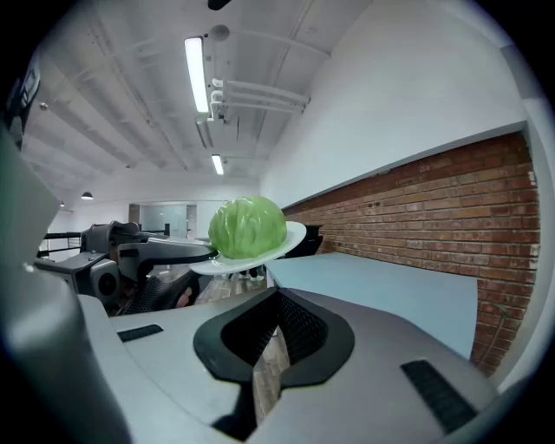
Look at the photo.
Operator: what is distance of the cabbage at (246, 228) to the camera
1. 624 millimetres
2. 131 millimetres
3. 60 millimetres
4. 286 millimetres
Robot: 2.
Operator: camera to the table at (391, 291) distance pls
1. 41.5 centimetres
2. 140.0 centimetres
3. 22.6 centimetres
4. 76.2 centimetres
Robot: 1.
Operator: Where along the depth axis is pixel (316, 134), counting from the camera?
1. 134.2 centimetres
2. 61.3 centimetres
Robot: 1.
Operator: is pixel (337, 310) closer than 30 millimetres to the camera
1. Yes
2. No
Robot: 2.
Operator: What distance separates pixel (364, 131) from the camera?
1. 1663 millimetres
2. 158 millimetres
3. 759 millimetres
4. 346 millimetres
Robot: 3.
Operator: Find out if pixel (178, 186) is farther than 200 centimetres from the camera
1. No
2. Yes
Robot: 2.
